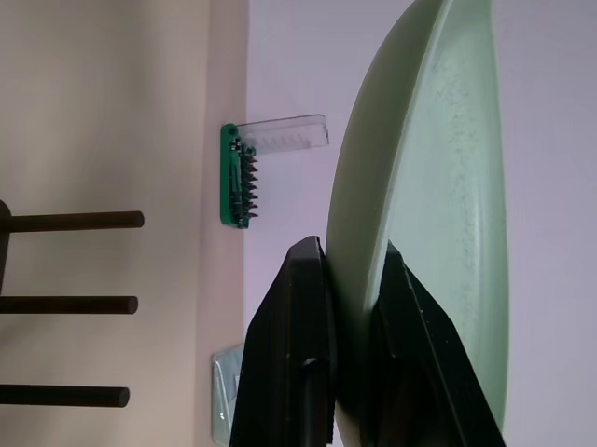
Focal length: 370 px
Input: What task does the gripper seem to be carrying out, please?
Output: Holding or moving a plate
Input: Tell me the distance from the camera to the green tool holder at pixel (241, 173). (Unit: cm) Roughly is fine. Don't use digits.
Output: fifty-seven centimetres
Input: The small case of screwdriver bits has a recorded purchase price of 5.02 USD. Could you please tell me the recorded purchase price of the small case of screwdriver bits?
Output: The recorded purchase price of the small case of screwdriver bits is 5.02 USD.
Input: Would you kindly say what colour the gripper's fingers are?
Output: Black
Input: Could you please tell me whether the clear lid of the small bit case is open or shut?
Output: Open
